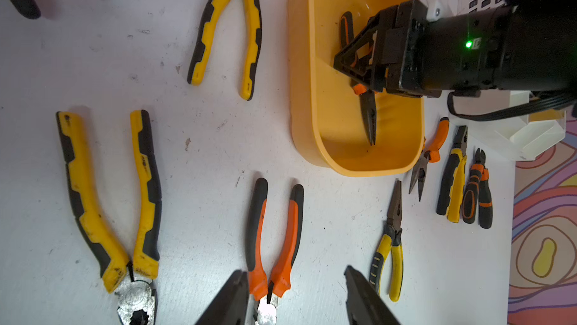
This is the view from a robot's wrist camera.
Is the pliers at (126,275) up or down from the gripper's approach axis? down
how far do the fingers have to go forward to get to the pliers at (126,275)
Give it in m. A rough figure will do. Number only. 0.04
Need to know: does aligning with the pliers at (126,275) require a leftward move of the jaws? yes
